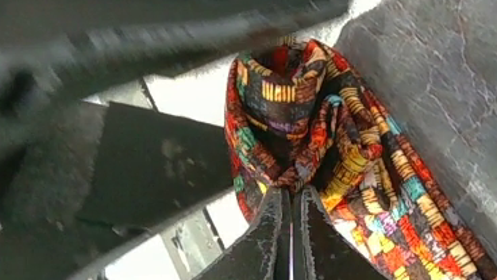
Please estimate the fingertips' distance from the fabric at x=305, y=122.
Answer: Looks like 2.2 centimeters.
